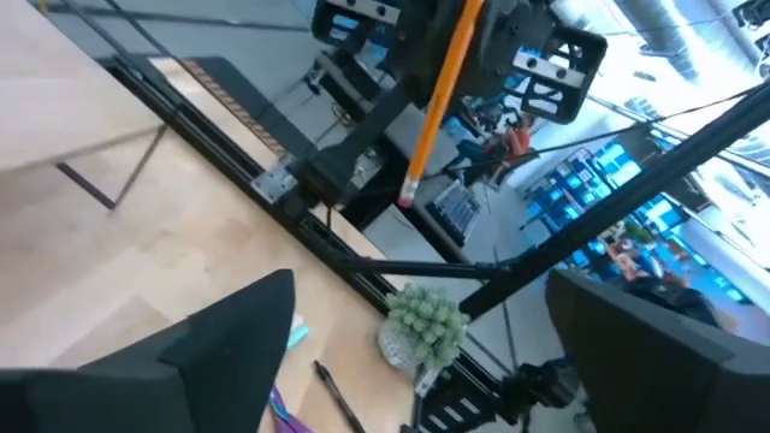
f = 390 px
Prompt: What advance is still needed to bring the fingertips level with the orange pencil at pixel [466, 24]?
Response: Roughly 0.10 m ahead of the tips.

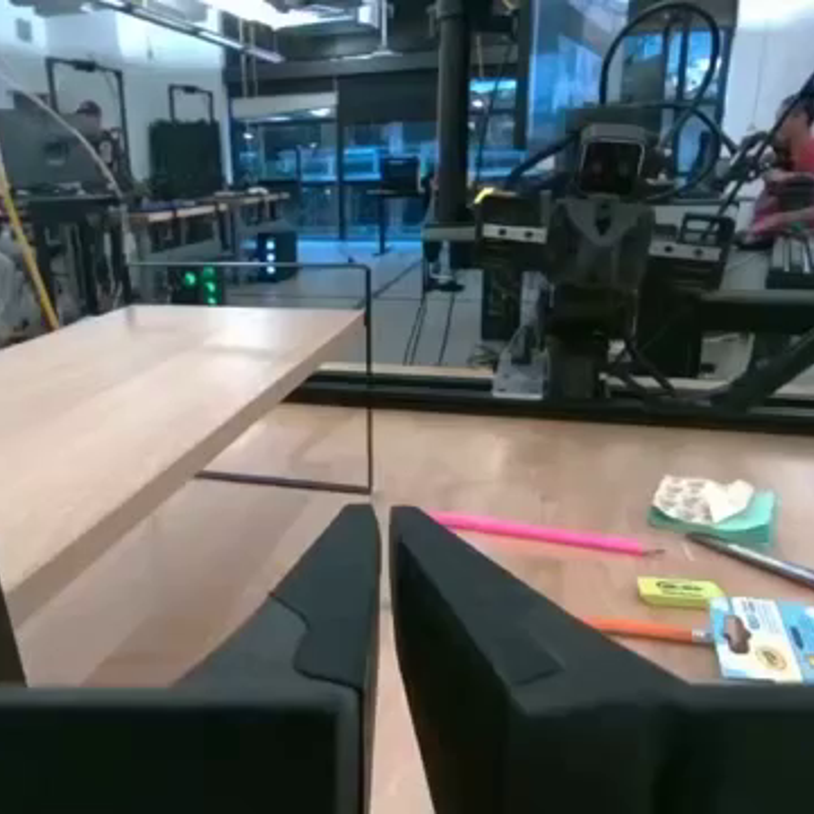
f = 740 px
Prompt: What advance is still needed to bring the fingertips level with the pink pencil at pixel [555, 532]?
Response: Roughly 0.35 m ahead of the tips.

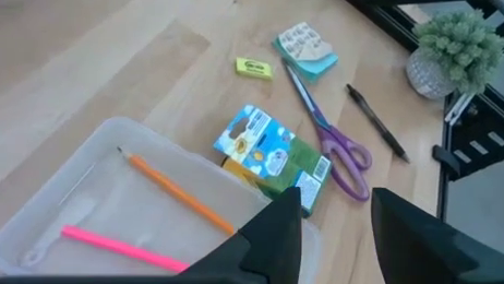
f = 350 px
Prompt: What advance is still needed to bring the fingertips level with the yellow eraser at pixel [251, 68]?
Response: Roughly 0.33 m ahead of the tips.

